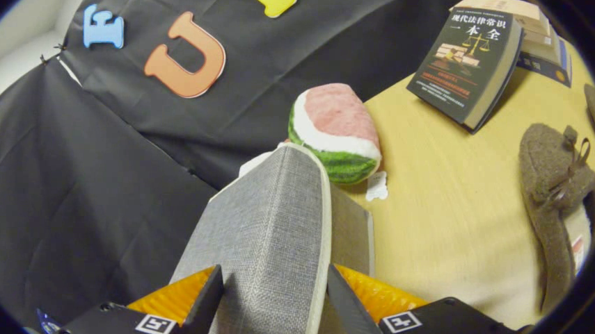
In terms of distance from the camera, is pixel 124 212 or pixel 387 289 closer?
pixel 387 289

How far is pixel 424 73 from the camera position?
34.7 cm

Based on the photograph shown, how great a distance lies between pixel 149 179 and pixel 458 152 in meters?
1.02

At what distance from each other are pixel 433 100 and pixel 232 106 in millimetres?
636

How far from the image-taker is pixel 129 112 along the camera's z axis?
0.77 meters

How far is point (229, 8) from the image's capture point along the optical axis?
19.83 inches

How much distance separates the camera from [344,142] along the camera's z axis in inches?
12.76

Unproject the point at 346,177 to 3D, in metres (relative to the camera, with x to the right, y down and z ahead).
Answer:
(0.075, 0.018, 0.338)

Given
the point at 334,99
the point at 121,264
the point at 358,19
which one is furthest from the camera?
the point at 121,264

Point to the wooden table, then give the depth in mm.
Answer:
[454,207], 216 mm

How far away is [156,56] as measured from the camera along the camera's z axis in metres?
0.62

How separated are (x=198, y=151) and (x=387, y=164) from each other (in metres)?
0.78

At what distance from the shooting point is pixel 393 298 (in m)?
0.09

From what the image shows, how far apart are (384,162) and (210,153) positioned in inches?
28.86

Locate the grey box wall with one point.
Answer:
(351, 228)

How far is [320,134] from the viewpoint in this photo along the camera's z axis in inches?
13.87

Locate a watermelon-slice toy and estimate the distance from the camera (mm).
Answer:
(339, 131), 338 mm

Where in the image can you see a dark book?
(468, 64)

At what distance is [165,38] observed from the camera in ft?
1.89

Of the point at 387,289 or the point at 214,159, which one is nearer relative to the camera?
the point at 387,289

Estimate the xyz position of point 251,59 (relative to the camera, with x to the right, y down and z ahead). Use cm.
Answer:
(-13.9, -39.4, 62.5)
